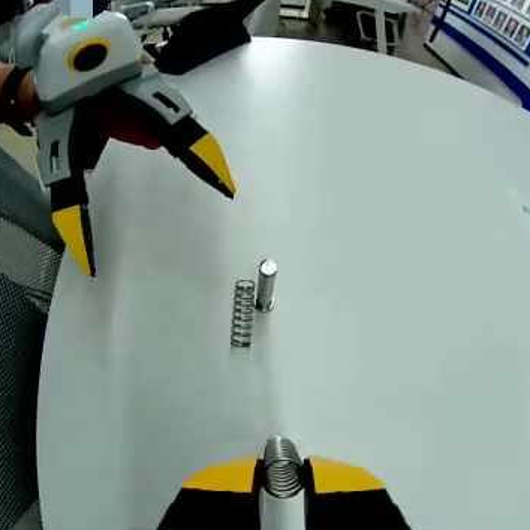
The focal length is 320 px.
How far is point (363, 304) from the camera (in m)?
0.261
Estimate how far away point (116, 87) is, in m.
0.160
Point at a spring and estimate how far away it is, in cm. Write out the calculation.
Position in the image: (243, 300)
Edges: (240, 348), (245, 281)
Size in the image = sqrt((245 - 240)^2 + (348 - 281)^2) = 67 px
True size: about 5.4 cm
Distance = focal length * true size / size in the image = 320 * 5.4 / 67 = 25.8 cm
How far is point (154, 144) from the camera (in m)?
0.209
